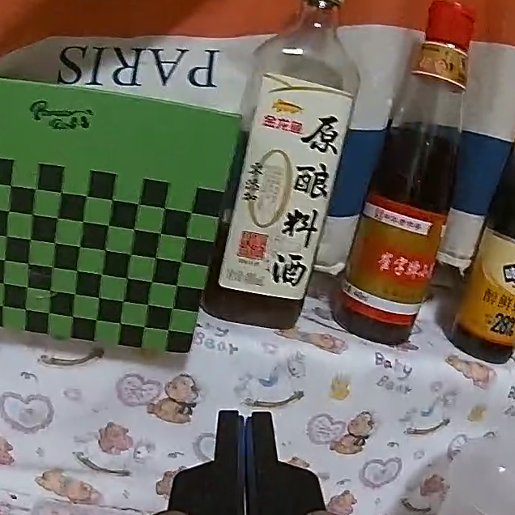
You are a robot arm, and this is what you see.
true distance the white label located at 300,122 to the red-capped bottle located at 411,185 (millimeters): 92
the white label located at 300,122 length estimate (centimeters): 14
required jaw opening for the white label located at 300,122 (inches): 2
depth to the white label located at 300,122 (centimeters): 29
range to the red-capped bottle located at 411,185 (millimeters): 319
